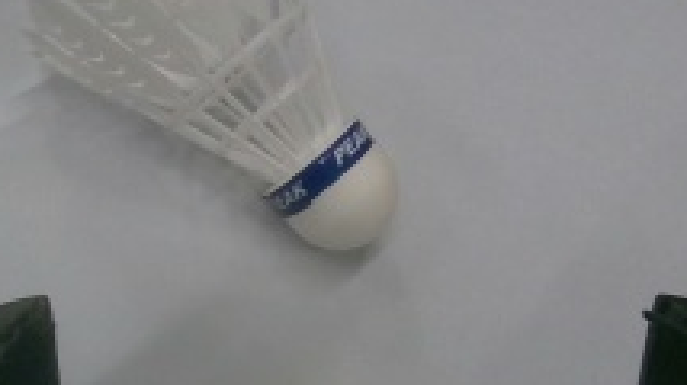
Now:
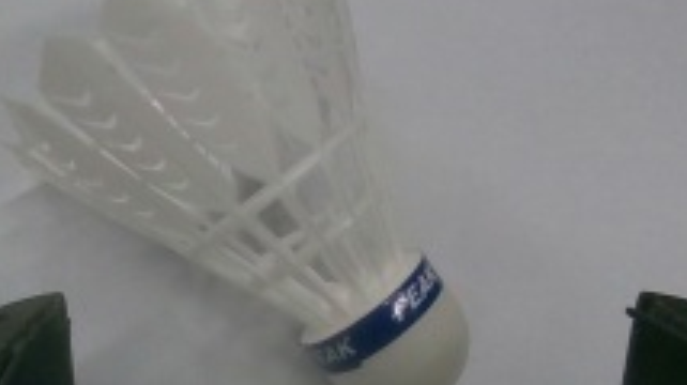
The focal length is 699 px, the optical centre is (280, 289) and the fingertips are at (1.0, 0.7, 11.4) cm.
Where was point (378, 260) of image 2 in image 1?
[321, 119]
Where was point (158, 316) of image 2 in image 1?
[148, 183]
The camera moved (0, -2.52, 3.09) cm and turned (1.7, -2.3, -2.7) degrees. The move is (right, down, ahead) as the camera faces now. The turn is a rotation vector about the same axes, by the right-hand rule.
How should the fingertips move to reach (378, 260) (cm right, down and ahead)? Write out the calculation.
Match in image 1: (321, 119)
Lens distortion: small
With the camera's turn undone = (321, 119) rotated by (-1.7, 2.3, 2.7) degrees = (356, 143)
Shift in y = 143 − 260 = -117 px
Pixels from centre = 143 − 289 = -146 px
Depth = (focal length × move down − pixels from centre × move ahead) / shift = (699 × (-2.52) − (-146) × 3.09) / (-117) = (-1761.48 − (-451.14)) / (-117) = -1310.34 / (-117) = 11.2 cm
Right of the camera = (x − centre x) × depth / focal length = (378 − 280) × 11.2 / 699 = 1.6 cm
Down from the camera = (y − centre y) × depth / focal length = (260 − 289) × 11.2 / 699 = -0.5 cm
Offset = (right, down, depth) − fingertips = (1.6, -0.5, 11.2) − (1.0, 0.7, 11.4) = (0.6, -1.2, -0.2) cm
Between the fingers? maybe
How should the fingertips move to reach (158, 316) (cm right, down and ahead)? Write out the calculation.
Match in image 1: (148, 183)
Lens distortion: small
With the camera's turn undone = (148, 183) rotated by (-1.7, 2.3, 2.7) degrees = (182, 199)
Shift in y = 199 − 316 = -117 px
Pixels from centre = 199 − 289 = -90 px
Depth = (focal length × move down − pixels from centre × move ahead) / shift = (699 × (-2.52) − (-90) × 3.09) / (-117) = (-1761.48 − (-278.1)) / (-117) = -1483.38 / (-117) = 12.7 cm
Right of the camera = (x − centre x) × depth / focal length = (158 − 280) × 12.7 / 699 = -2.2 cm
Down from the camera = (y − centre y) × depth / focal length = (316 − 289) × 12.7 / 699 = 0.5 cm
Offset = (right, down, depth) − fingertips = (-2.2, 0.5, 12.7) − (1.0, 0.7, 11.4) = (-3.2, -0.2, 1.3) cm
Between the fingers? maybe
